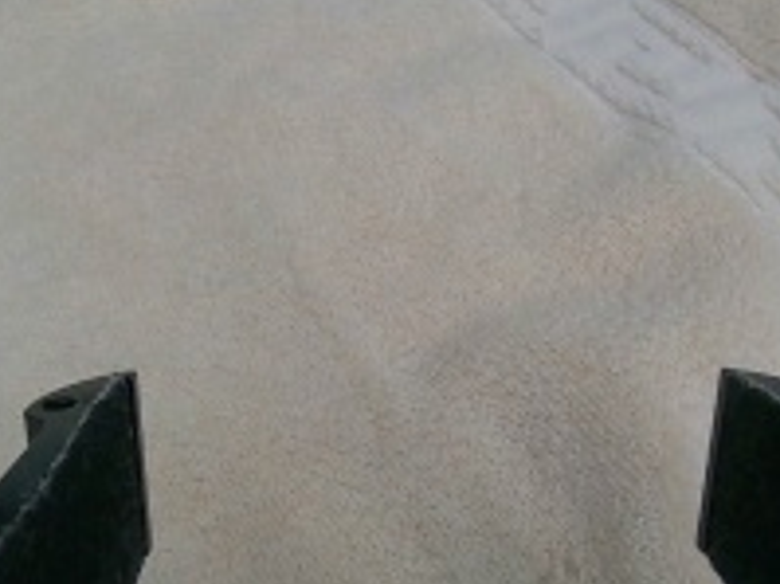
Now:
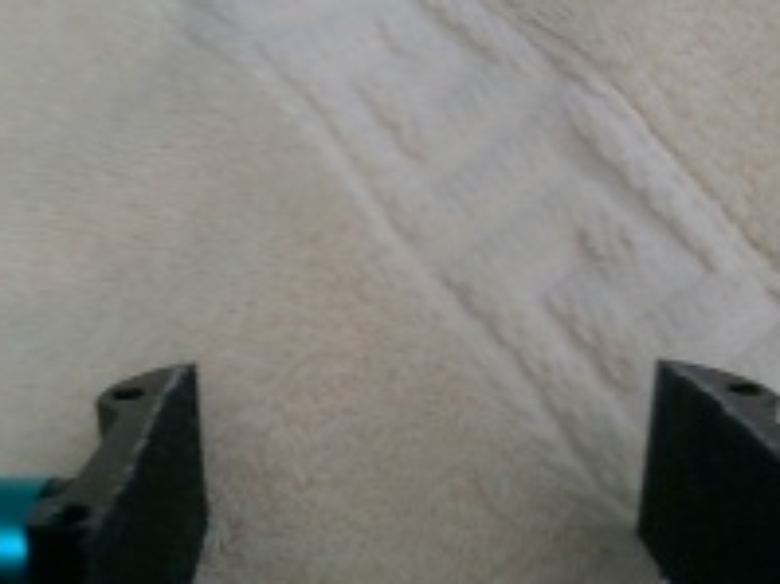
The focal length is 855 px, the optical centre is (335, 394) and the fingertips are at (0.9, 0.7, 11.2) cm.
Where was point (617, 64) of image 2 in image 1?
out of view
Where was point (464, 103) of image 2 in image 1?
out of view
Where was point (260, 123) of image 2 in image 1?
[714, 191]
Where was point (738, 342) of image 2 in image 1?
out of view
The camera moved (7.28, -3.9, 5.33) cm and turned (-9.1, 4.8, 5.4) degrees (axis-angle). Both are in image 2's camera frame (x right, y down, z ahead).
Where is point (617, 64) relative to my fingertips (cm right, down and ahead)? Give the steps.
In image 1: out of view, so can't triangulate
Depth by eye ≈ 13.9 cm
Right of the camera = (x - centre x) * depth / focal length = (617 - 335) * 13.9 / 855 = 4.6 cm
Down from the camera = (y - centre y) * depth / focal length = (64 - 394) * 13.9 / 855 = -5.4 cm
Offset = (right, down, depth) - fingertips = (4.6, -5.4, 13.9) - (0.9, 0.7, 11.2) = (3.7, -6.1, 2.7) cm
Between the fingers? no
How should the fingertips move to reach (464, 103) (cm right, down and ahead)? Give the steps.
In image 1: out of view, so can't triangulate
Depth by eye ≈ 13.6 cm
Right of the camera = (x - centre x) * depth / focal length = (464 - 335) * 13.6 / 855 = 2.1 cm
Down from the camera = (y - centre y) * depth / focal length = (103 - 394) * 13.6 / 855 = -4.6 cm
Offset = (right, down, depth) - fingertips = (2.1, -4.6, 13.6) - (0.9, 0.7, 11.2) = (1.2, -5.3, 2.4) cm
Between the fingers? no
